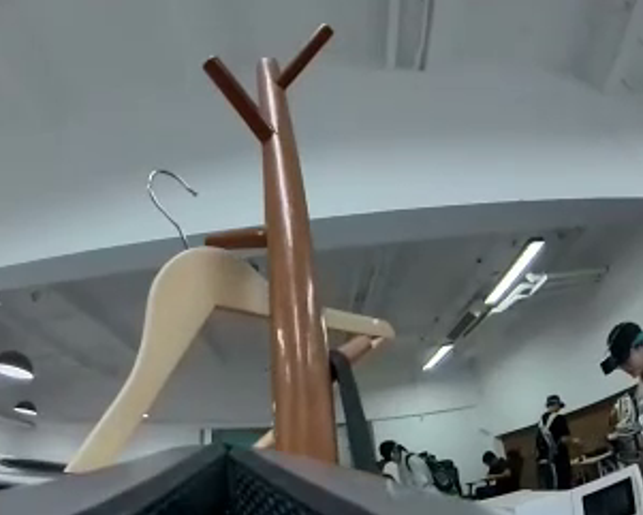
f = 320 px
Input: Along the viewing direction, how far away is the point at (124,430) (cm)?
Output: 14.4 cm.
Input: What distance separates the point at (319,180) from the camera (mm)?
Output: 1455 mm.
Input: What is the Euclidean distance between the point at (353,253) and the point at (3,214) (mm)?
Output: 3262 mm.
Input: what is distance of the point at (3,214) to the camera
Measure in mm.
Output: 1380 mm.
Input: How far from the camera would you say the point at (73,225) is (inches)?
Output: 51.3 in.
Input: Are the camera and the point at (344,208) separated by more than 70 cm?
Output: Yep.
